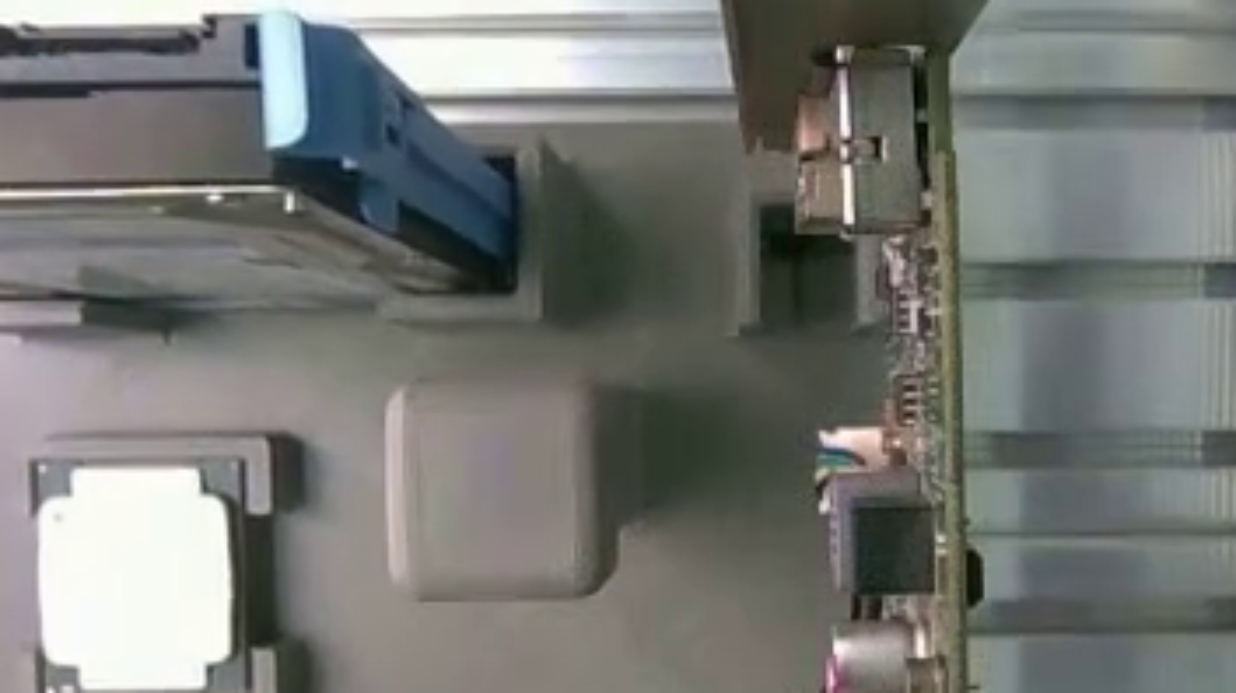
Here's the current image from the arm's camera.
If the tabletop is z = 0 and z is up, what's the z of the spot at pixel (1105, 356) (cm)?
It's 0.0 centimeters up.
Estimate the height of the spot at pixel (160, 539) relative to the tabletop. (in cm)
Its height is 2.3 centimeters.
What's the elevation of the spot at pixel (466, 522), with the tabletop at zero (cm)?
Its height is 14.6 centimeters.
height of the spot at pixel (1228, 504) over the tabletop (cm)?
Its height is 0.0 centimeters.
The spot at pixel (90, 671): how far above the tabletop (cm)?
Its height is 2.2 centimeters.
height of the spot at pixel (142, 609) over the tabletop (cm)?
Its height is 2.3 centimeters.
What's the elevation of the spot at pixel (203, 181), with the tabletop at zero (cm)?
Its height is 15.6 centimeters.
